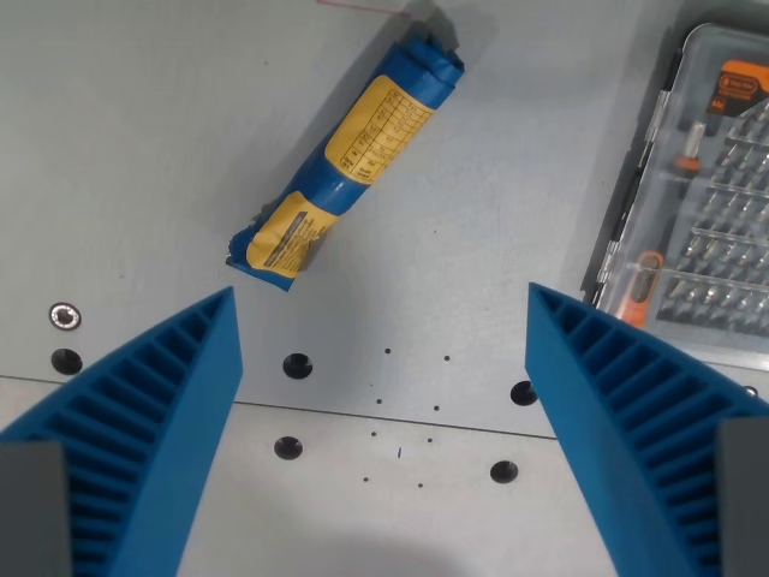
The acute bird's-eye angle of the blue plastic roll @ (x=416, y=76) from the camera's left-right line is 52 deg.
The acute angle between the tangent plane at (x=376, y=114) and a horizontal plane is 31 deg.
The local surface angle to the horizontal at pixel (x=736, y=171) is 3 deg.
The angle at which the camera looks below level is 64 deg.
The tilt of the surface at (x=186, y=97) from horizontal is 0 deg.
